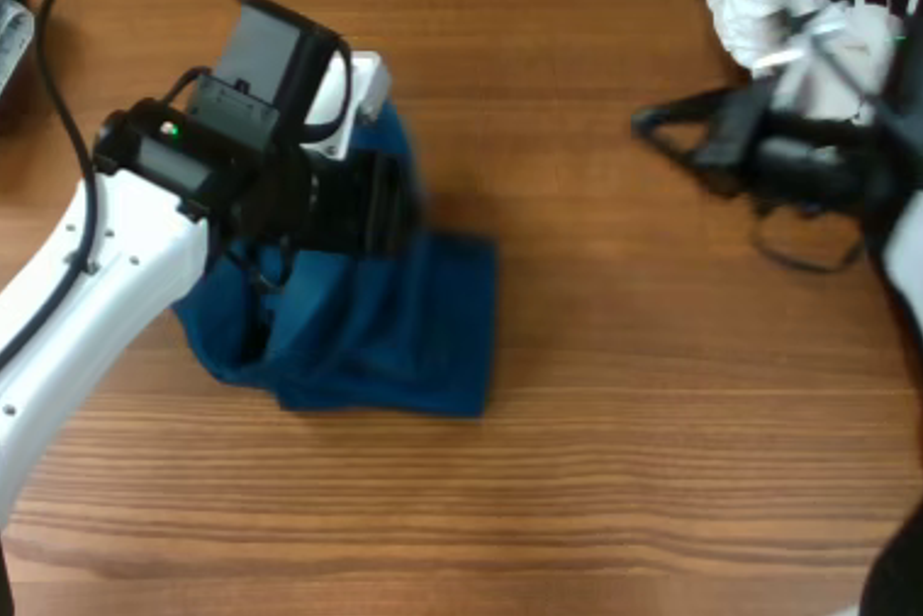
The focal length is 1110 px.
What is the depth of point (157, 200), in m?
0.523
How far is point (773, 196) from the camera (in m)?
0.730
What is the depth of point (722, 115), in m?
0.746
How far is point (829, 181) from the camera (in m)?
0.697
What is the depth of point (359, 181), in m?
0.690
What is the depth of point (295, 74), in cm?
60.5
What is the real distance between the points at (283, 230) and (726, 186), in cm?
29.9
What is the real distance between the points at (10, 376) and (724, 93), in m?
0.524
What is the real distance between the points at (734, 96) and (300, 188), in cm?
30.9
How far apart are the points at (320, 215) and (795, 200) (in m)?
0.310
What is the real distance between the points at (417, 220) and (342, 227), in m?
0.086
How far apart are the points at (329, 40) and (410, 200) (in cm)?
16.3
